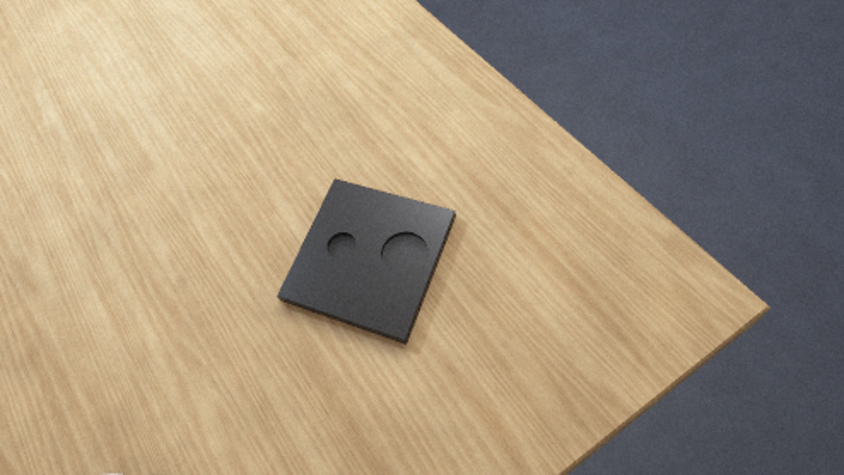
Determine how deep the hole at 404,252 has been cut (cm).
0.6 cm

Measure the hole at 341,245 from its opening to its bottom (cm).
0.7 cm

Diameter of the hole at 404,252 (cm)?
4.1 cm

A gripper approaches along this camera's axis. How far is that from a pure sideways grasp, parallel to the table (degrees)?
62°

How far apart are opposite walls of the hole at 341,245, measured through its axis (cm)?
2.6 cm

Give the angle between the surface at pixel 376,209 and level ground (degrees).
0°

